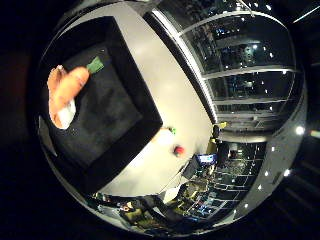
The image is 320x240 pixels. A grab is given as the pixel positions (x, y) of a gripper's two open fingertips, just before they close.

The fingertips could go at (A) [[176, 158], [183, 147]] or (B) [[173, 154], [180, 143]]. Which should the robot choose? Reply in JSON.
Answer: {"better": "A", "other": "misses"}

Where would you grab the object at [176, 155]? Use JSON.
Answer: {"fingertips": [[176, 157], [183, 146]]}

